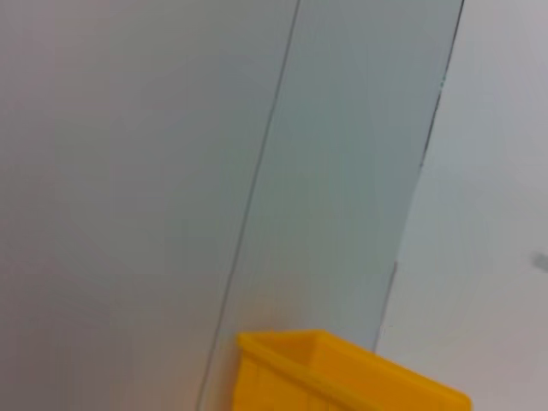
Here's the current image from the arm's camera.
- At what distance from the camera does the spot at (336, 199) appear, in cm?
- I'd say 63.4 centimetres.
- How much is the distance from the spot at (379, 74) to the yellow trash can located at (342, 377), in cm?
- Just about 36.2 centimetres.
- Compute the depth of the yellow trash can located at (342, 377) in camera coordinates. Give it in cm.
- Roughly 58.1 centimetres from the viewpoint.
- Now find how far the spot at (513, 202) is from the spot at (26, 187). Give it in cm.
- I'd say 66.4 centimetres.
